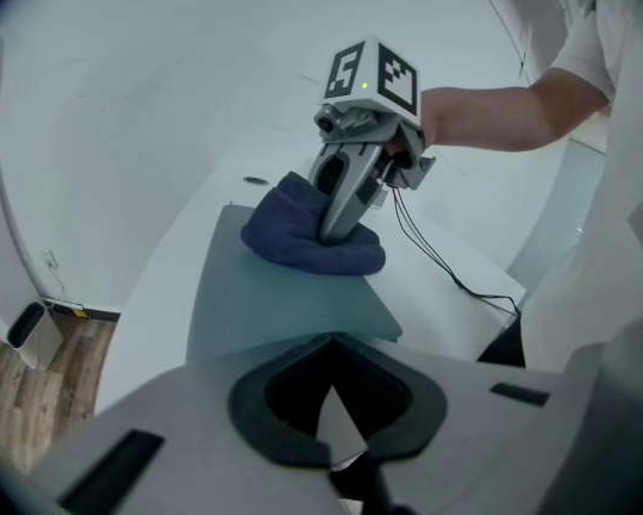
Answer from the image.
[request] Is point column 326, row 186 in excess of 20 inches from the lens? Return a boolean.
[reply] false
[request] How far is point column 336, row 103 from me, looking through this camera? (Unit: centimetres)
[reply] 13.4 centimetres
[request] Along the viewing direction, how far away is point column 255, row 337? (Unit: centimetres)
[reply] 11.3 centimetres
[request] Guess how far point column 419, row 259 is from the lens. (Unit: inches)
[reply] 12.6 inches
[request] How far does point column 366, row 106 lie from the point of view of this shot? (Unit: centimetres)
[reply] 12.1 centimetres
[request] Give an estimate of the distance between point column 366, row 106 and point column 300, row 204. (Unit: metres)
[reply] 0.105 metres
